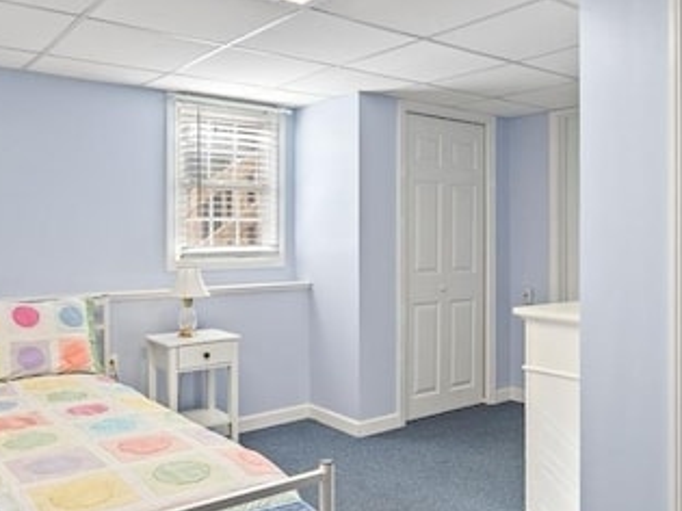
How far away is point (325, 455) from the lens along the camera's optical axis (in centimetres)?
402

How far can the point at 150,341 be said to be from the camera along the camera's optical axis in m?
4.07

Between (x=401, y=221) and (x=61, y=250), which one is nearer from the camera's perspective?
(x=61, y=250)

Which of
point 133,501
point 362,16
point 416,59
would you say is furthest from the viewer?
point 416,59

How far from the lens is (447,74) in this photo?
3.89 meters

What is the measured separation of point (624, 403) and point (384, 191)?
9.06ft

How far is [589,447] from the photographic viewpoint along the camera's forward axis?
2110 millimetres

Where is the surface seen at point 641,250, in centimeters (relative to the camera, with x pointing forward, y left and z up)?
(197, -87, 1)

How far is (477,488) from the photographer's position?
3.49 metres

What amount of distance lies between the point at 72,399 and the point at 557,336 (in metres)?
2.03

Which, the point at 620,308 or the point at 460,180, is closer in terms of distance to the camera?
the point at 620,308

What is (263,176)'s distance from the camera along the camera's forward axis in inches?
190

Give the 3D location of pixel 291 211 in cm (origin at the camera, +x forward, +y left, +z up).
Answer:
(496, 36, 32)

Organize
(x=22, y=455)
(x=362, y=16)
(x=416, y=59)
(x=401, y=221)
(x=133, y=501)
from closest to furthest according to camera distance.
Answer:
(x=133, y=501)
(x=22, y=455)
(x=362, y=16)
(x=416, y=59)
(x=401, y=221)

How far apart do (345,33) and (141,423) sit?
1.87 metres

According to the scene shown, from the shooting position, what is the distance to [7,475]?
2.01 m

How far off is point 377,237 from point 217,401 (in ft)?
4.93

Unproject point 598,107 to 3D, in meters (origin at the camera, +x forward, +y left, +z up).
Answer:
(2.08, -0.79, 0.45)

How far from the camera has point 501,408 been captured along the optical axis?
508cm

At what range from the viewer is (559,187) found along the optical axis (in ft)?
16.5

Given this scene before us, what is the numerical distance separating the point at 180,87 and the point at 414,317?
7.13 feet

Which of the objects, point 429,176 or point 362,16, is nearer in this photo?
point 362,16

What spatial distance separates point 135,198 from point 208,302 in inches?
31.6
